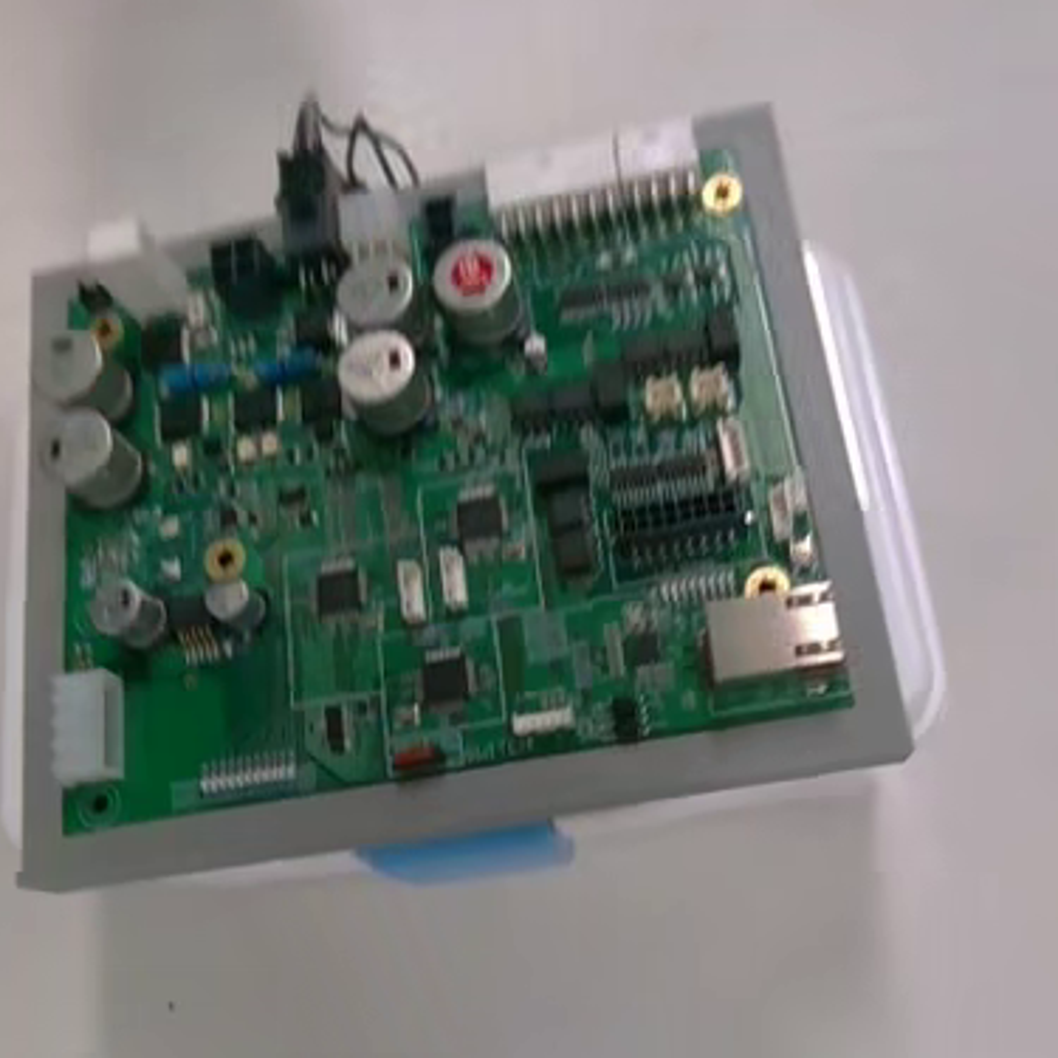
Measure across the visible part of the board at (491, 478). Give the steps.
Real size ≈ 16.9 cm
Endpoints: (65, 544), (790, 432)
Size in pixels = sqrt((790 - 65)^2 + (544 - 432)^2) = 734 px
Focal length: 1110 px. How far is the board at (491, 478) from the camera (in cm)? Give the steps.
Distance from the camera = focal length * real size / size in pixels = 1110 * 16.9 / 734 = 25.6 cm
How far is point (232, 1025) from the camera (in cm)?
37.5
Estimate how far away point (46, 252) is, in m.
0.482
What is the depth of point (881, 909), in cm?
35.1
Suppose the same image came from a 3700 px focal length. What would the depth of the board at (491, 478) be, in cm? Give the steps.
Distance from the camera = focal length * real size / size in pixels = 3700 * 16.9 / 734 = 85.2 cm
